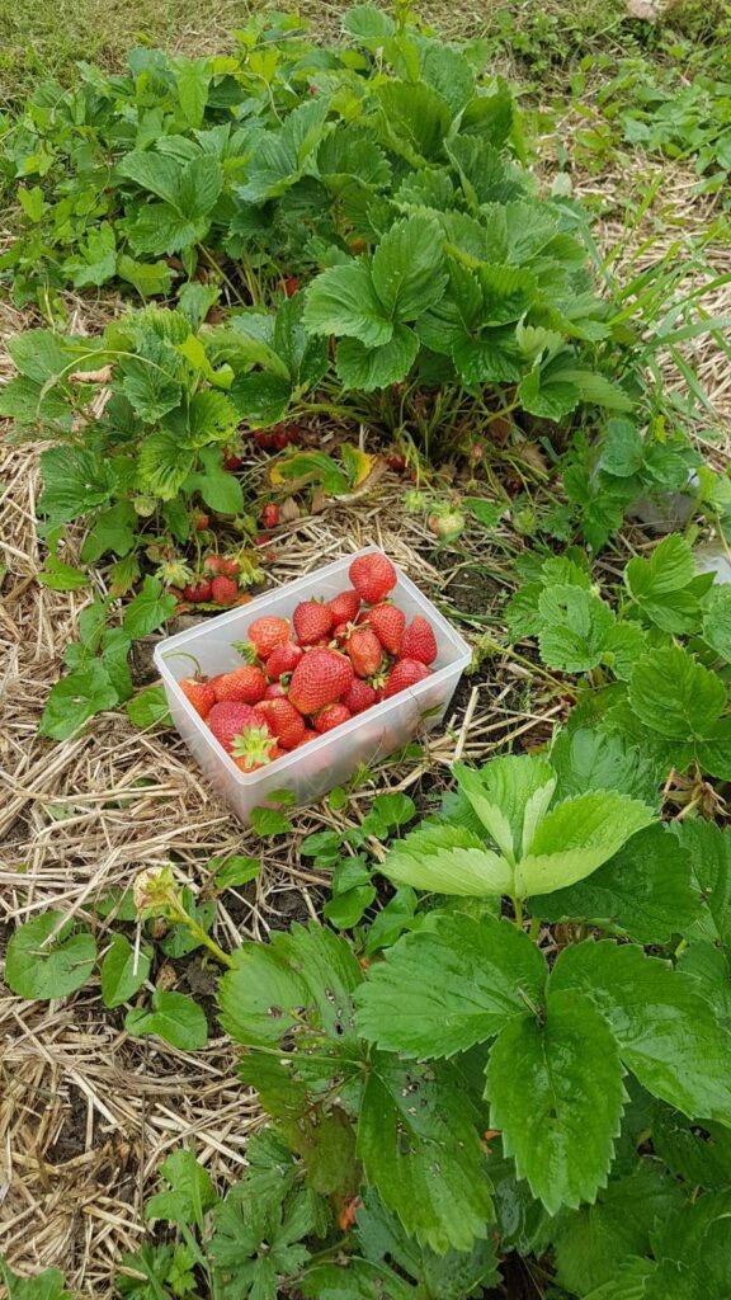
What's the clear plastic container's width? Roughly 12.8 centimeters
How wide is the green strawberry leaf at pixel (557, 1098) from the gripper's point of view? Roughly 5.0 centimeters
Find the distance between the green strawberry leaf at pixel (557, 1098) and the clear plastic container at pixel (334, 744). Roughly 26.4 centimeters
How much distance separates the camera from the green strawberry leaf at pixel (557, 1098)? Roughly 40.2 centimeters
